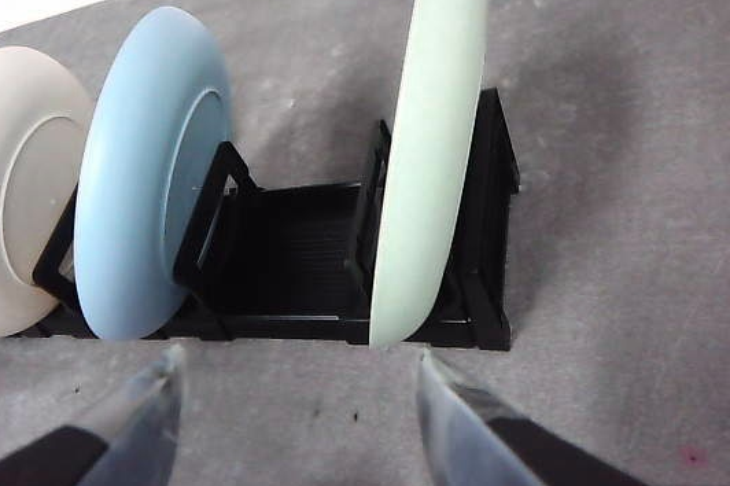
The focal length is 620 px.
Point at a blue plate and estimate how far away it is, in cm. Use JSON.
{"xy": [161, 120], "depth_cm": 29.7}
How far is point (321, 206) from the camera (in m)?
0.435
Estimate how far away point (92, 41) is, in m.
0.751
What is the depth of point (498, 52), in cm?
45.2
